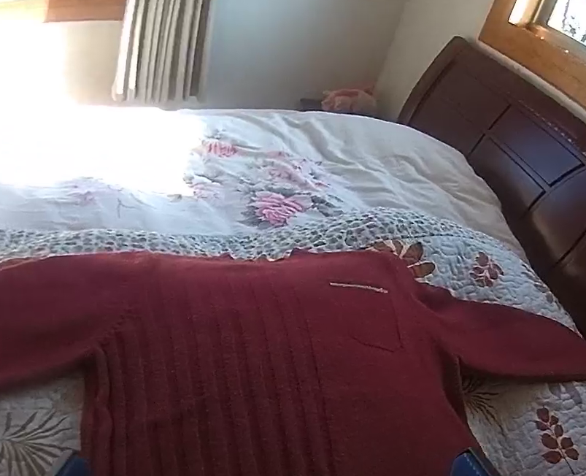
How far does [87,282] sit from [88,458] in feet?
0.71

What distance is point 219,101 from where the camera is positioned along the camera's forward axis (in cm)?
213.2

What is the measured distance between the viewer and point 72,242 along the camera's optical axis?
59.6 cm

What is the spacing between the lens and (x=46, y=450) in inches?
12.93

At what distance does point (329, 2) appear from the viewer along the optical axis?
1985mm

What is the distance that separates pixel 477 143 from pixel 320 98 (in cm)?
103.2

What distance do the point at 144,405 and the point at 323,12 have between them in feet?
6.87

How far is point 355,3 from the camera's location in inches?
79.77

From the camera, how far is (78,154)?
114.8 cm

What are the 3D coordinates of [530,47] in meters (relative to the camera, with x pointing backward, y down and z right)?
(-1.388, -0.742, 0.864)

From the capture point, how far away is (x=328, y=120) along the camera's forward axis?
1.47m

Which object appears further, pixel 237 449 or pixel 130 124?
pixel 130 124

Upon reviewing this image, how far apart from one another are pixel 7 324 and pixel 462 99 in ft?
5.45

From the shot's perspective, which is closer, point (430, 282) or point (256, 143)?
point (430, 282)

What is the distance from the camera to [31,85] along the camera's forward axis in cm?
171.5

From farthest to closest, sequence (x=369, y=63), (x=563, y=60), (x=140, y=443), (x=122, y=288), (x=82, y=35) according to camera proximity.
(x=369, y=63) → (x=82, y=35) → (x=563, y=60) → (x=122, y=288) → (x=140, y=443)

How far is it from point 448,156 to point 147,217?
930 mm

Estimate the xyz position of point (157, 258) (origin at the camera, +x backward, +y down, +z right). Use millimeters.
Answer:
(-554, 23, -171)

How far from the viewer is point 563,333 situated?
692mm

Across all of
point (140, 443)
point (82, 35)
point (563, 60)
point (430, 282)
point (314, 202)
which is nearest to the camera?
point (140, 443)

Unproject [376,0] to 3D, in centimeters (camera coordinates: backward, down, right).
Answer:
(-204.7, -123.7, 43.1)

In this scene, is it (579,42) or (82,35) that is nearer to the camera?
(579,42)

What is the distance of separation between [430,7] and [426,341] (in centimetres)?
192.3
